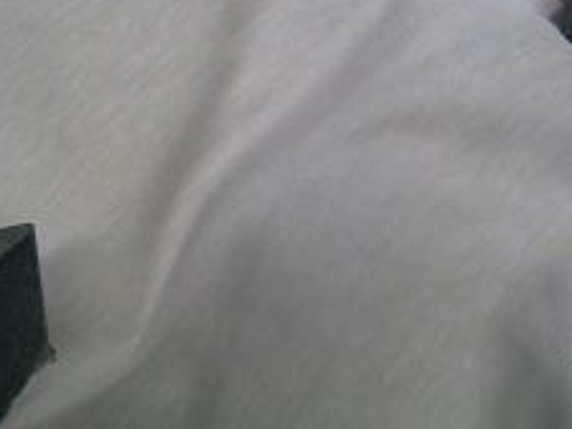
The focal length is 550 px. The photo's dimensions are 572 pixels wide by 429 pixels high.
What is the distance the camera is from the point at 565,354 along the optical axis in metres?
0.130

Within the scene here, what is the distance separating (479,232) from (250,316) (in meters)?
0.063

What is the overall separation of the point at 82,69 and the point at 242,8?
5.9 cm

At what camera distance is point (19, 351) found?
0.080 metres

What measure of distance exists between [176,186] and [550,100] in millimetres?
115

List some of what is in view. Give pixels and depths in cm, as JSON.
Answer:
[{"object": "cloth", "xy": [296, 156], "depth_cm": 15.8}]

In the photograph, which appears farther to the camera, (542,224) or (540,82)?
(540,82)

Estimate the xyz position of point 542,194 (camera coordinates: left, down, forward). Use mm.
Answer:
(-69, -6, 152)

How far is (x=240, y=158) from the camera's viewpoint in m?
0.158

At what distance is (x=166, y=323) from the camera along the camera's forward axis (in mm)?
132

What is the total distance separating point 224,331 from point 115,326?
2.6 cm

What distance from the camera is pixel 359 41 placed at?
183 millimetres

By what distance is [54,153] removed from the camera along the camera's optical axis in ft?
0.518

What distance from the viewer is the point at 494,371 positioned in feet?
0.417

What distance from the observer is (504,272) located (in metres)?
0.140

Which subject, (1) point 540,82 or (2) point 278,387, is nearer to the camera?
(2) point 278,387

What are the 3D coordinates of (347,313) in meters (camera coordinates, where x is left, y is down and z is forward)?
(-0.014, 0.024, 0.134)

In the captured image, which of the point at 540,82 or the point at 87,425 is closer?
the point at 87,425
